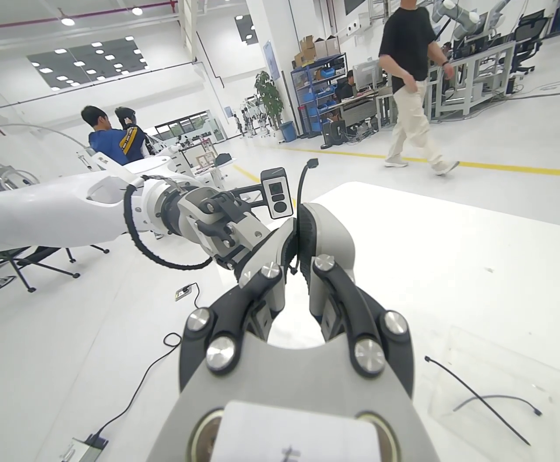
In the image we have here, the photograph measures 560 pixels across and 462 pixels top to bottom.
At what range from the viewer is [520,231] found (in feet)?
1.240

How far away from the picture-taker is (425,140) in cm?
181.1

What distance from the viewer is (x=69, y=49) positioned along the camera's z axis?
4.240 m

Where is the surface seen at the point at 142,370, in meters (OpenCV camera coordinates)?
(-0.877, 0.875, 1.106)

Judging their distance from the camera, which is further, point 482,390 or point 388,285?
point 388,285

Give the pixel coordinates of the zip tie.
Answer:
[300, 190]

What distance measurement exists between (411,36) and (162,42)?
20.862ft

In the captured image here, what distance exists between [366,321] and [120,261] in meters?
3.269

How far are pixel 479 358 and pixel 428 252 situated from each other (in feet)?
0.630

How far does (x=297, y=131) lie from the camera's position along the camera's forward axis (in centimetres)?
508.7

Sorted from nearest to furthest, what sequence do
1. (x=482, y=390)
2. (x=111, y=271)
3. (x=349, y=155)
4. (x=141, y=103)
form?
(x=482, y=390) < (x=111, y=271) < (x=349, y=155) < (x=141, y=103)

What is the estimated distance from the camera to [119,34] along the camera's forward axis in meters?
4.558

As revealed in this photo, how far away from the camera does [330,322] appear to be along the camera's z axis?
0.080 meters

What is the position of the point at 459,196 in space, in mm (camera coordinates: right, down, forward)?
(1361, -162, 1631)

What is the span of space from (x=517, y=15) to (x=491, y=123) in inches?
80.79

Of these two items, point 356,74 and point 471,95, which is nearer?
point 471,95

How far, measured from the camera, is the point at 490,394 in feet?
0.713

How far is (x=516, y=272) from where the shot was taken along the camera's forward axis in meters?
0.317
